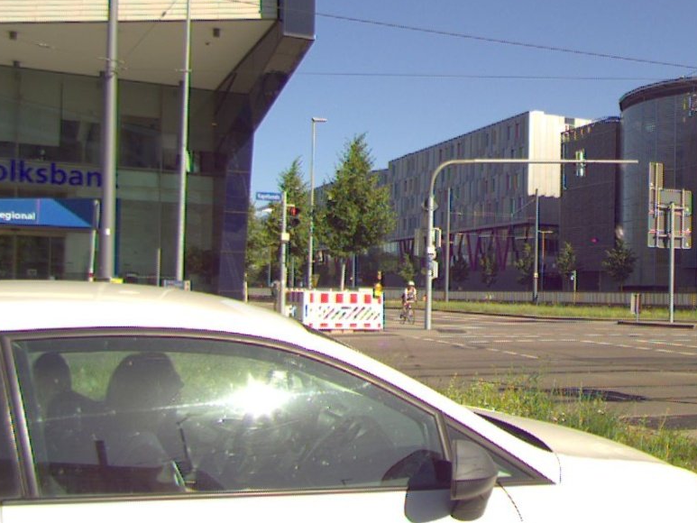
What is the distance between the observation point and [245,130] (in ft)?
107

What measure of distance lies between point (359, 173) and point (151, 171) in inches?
317

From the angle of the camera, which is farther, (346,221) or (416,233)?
(346,221)

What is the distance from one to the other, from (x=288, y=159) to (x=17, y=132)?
50.1 feet

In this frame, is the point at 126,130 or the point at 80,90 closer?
the point at 80,90

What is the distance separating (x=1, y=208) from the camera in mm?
30903

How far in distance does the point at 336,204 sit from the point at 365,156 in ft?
7.88

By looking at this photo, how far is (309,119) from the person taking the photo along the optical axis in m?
41.6

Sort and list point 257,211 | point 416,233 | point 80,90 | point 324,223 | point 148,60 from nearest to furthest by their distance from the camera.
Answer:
point 416,233
point 148,60
point 80,90
point 324,223
point 257,211

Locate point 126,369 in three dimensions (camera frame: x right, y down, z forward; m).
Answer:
(-0.62, 0.30, 2.71)

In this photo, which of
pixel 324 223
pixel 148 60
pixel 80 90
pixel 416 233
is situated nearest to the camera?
pixel 416 233

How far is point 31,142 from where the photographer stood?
110ft

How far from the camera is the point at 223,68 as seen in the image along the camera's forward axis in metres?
32.9

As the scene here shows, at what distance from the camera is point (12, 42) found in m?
31.0

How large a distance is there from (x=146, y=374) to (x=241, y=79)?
32127 mm

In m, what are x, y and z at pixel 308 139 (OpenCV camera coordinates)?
(-1.63, -5.32, 41.56)

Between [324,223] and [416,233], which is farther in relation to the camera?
[324,223]

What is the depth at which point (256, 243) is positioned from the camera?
56.1 m

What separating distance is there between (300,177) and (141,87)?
1272 cm

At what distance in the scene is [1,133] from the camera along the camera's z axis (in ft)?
110

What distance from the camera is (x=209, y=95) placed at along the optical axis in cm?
3557

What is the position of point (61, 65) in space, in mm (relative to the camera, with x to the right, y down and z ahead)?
(-9803, -6606, 33829)

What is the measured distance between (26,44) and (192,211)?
10.7 m
